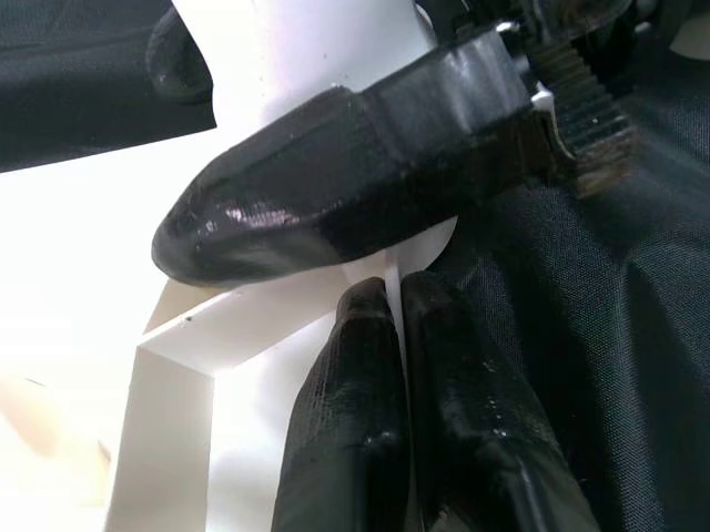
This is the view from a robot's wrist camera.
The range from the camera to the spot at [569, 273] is 10.9 cm.
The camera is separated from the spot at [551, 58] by 6.3 cm.
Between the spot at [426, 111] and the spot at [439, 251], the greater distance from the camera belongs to the spot at [439, 251].
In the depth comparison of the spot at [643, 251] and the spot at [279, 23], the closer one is the spot at [279, 23].
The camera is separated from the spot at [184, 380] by 12.4 cm.
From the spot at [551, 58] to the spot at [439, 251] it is 6.1 cm.
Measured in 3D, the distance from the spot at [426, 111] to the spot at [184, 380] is 10.3 cm.
